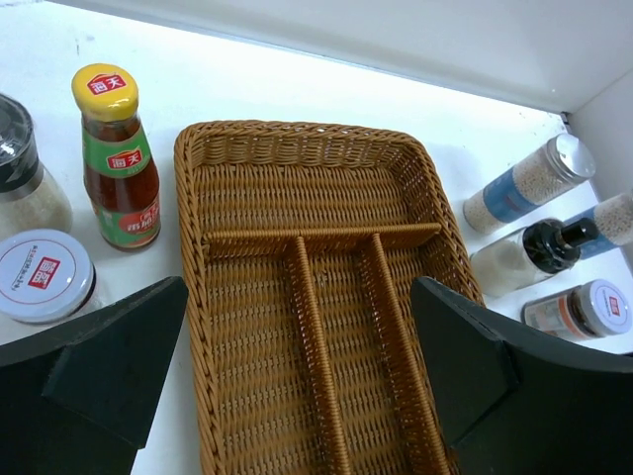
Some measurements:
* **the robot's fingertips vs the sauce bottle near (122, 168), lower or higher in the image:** Lower.
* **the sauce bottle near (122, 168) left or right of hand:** Left.
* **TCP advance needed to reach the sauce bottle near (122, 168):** 0.12 m.
